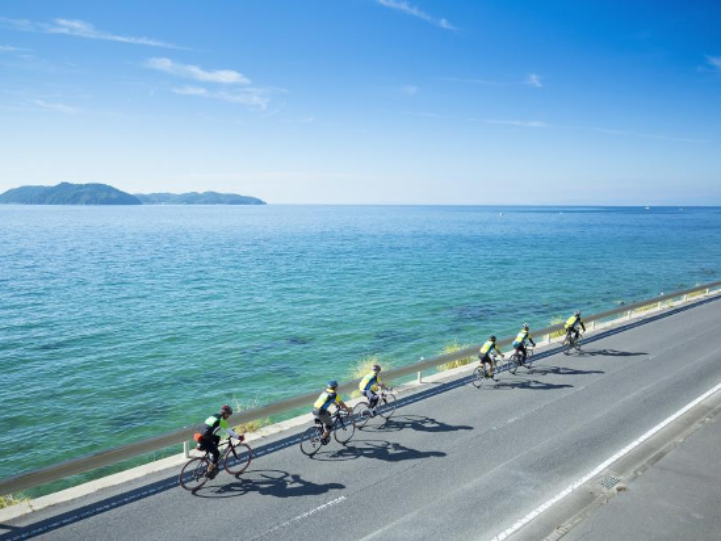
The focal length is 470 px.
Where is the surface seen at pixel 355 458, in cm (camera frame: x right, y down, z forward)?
(-12, 419, 1047)

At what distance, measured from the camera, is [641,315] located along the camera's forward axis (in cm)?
2682

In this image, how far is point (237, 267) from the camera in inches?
2392

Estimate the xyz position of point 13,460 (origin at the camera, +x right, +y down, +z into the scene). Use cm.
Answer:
(-1138, 623, 1506)

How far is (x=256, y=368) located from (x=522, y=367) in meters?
12.9

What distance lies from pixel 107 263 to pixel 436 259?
46.5 m

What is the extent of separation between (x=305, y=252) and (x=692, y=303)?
56850mm

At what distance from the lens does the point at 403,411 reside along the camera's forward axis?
13.1 metres

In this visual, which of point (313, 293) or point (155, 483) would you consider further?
point (313, 293)

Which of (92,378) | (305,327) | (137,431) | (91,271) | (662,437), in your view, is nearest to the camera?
(662,437)

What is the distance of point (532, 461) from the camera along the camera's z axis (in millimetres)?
10427

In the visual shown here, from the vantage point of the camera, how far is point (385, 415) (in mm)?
12897

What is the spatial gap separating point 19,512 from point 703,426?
15.0 meters

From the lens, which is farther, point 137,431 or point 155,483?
point 137,431

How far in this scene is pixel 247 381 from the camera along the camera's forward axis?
2192 centimetres

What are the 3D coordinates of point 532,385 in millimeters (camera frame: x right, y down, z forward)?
(5595, 3754, 15575)

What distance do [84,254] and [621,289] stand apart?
2857 inches

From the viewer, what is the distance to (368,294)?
142 feet

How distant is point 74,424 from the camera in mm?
17481

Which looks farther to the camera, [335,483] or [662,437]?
[662,437]

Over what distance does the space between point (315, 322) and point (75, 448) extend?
62.2 feet

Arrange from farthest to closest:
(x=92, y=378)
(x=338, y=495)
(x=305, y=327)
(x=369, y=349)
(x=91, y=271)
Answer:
(x=91, y=271) > (x=305, y=327) > (x=369, y=349) > (x=92, y=378) > (x=338, y=495)

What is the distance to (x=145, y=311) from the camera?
35.8 meters
